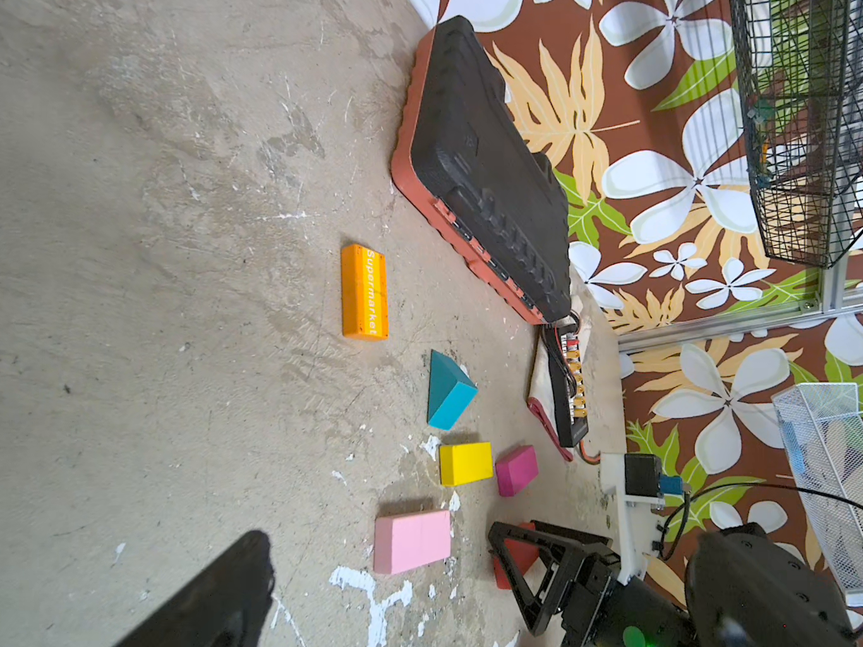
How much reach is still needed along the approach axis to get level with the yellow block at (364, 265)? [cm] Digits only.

21.0

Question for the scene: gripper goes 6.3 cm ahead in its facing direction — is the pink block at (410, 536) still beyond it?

Yes.

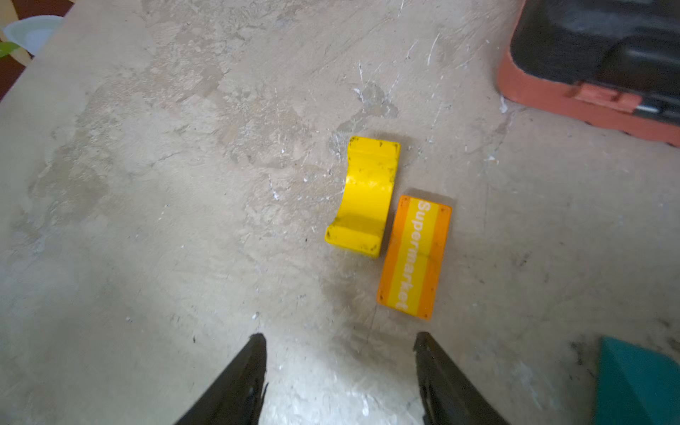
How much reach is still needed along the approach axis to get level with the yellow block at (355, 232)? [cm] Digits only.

4.4

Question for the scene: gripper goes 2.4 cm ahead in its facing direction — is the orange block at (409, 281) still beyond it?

Yes.

